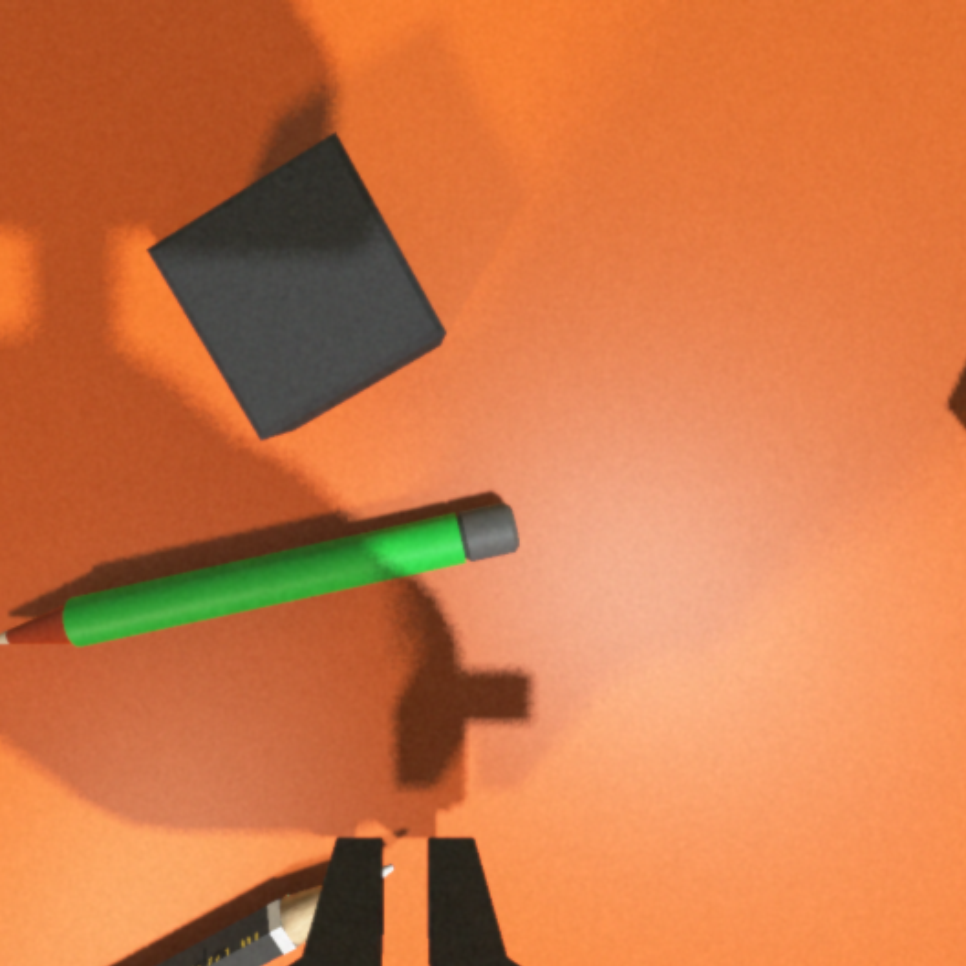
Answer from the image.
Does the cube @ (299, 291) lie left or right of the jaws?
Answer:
Left, no doubt.
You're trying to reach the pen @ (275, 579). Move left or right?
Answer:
Easy: left.
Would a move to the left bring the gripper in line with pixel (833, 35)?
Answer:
no
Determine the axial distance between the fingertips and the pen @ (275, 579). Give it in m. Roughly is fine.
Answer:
About 0.01 metres, forward only.
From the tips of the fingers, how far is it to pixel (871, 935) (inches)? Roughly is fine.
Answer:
4 inches away.
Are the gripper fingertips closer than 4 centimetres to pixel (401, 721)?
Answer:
yes
